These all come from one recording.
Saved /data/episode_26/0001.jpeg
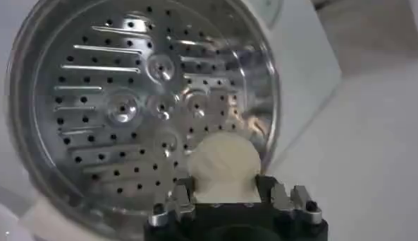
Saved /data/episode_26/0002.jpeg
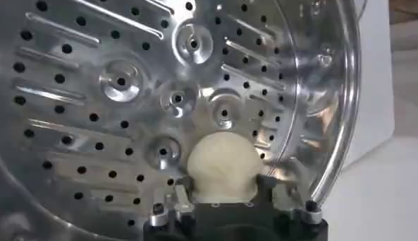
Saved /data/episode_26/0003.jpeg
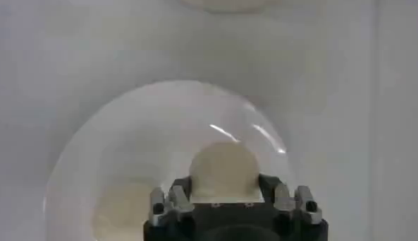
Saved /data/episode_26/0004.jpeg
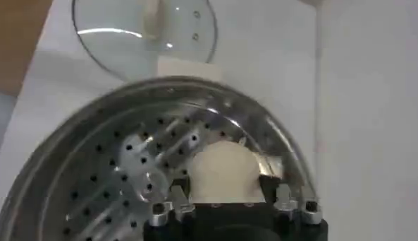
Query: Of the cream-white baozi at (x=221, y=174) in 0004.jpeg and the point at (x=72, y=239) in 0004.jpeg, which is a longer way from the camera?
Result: The point at (x=72, y=239) in 0004.jpeg.
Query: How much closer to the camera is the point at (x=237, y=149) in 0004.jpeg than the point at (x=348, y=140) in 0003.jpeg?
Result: 192 millimetres.
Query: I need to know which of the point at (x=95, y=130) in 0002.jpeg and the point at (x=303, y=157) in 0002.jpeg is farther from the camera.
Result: The point at (x=303, y=157) in 0002.jpeg.
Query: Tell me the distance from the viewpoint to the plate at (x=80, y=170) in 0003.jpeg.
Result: 263 millimetres.
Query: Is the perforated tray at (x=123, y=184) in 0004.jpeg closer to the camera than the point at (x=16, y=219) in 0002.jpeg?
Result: Nope.
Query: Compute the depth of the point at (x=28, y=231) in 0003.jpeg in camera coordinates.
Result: 258 millimetres.
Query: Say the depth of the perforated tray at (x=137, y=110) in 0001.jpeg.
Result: 299 millimetres.
